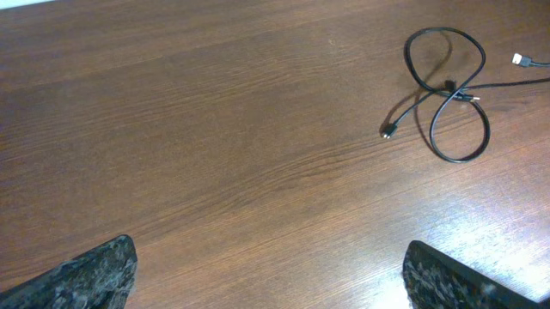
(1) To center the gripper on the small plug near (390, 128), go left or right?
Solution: right
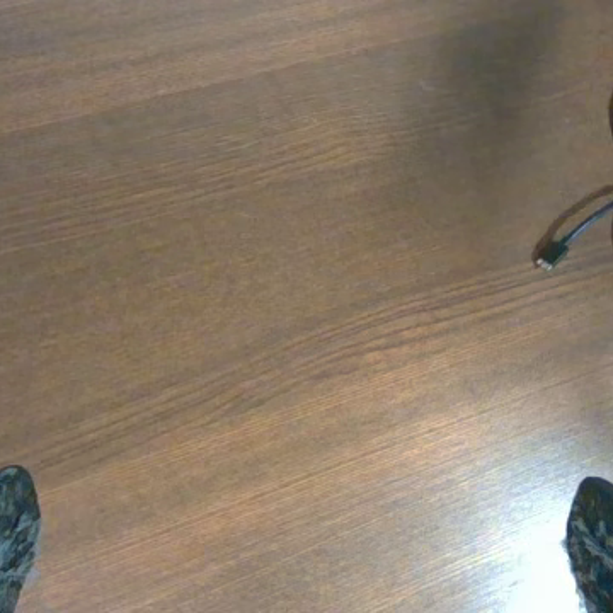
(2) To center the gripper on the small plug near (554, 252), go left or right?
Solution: right
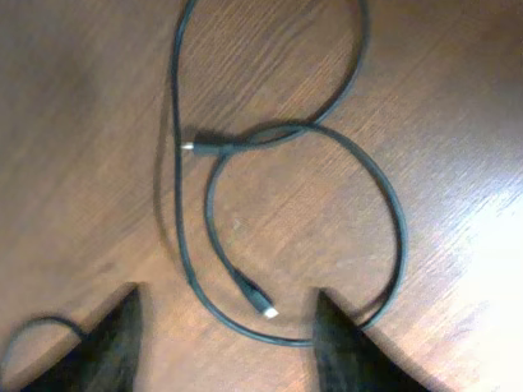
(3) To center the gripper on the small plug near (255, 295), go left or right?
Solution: right
